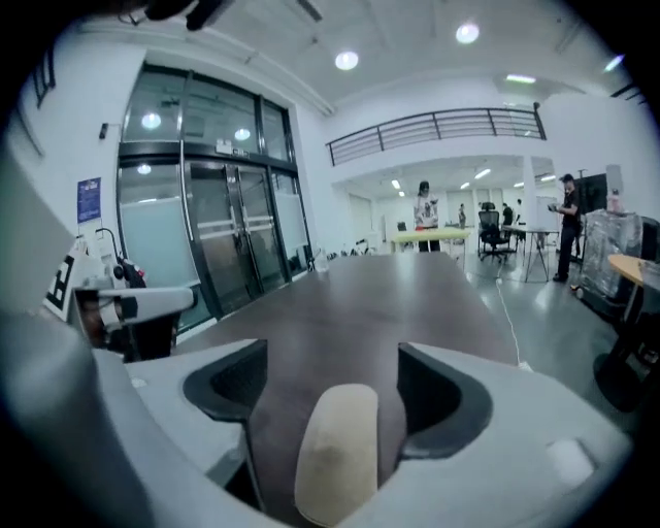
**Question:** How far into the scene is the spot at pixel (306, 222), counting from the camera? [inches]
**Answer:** 145 in

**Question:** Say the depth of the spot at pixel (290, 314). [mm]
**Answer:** 450 mm

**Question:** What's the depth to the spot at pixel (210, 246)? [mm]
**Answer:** 1946 mm

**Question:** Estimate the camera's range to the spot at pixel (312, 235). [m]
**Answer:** 3.73 m

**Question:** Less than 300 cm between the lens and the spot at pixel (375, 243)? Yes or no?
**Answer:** No

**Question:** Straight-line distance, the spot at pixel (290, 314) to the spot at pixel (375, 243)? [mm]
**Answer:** 6734 mm

